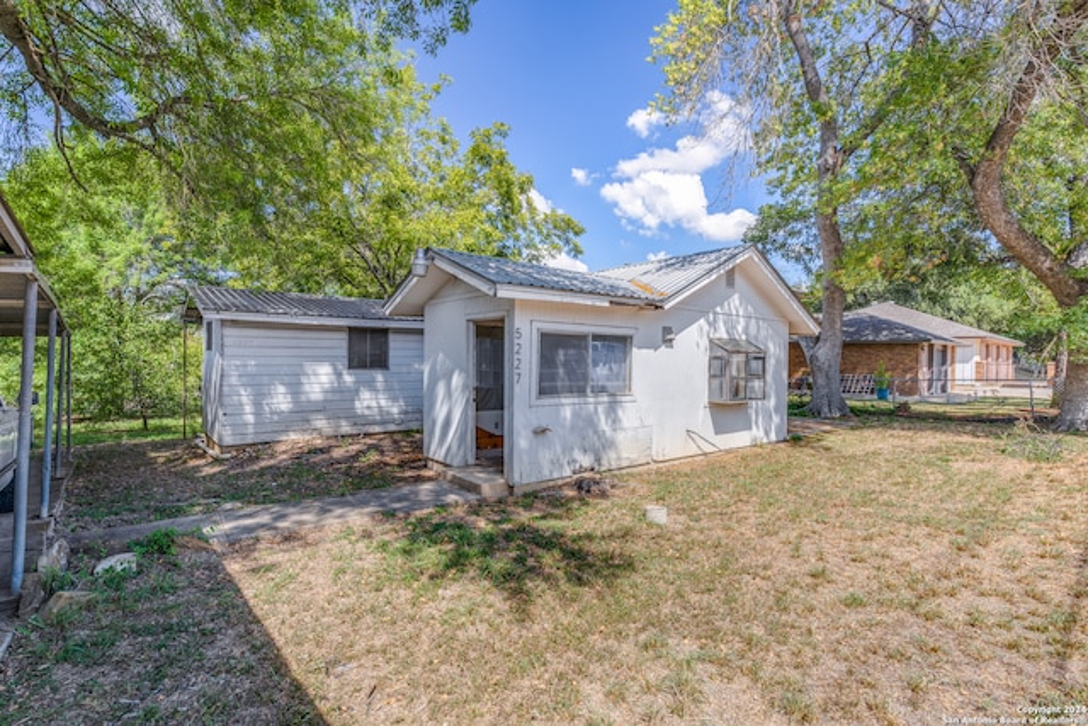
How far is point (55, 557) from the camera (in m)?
4.02
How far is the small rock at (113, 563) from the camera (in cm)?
410.5
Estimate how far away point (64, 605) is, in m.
3.46
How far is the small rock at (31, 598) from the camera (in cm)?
348.1
